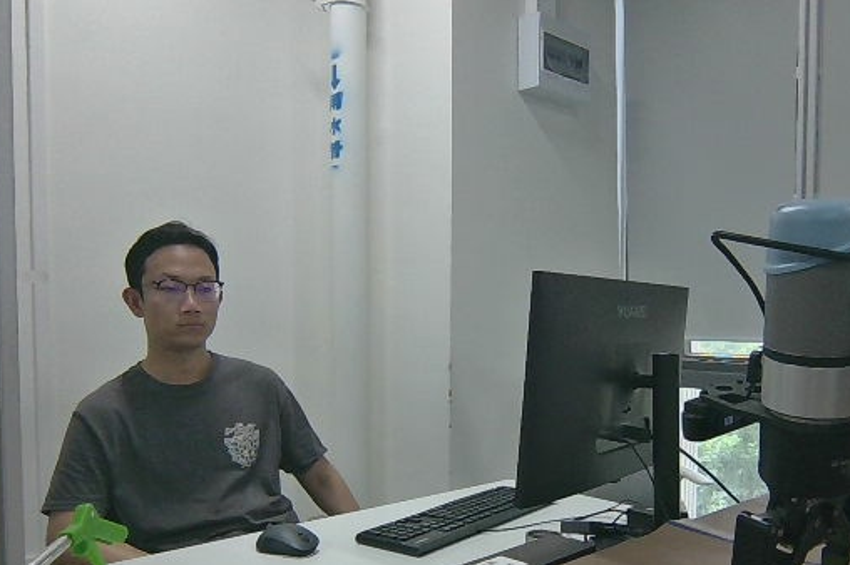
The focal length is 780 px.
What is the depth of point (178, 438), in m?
1.599
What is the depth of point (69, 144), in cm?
207.1
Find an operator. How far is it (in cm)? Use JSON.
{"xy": [184, 420], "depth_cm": 161.7}
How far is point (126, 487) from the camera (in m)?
1.532
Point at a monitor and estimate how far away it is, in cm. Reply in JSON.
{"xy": [599, 385], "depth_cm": 115.1}
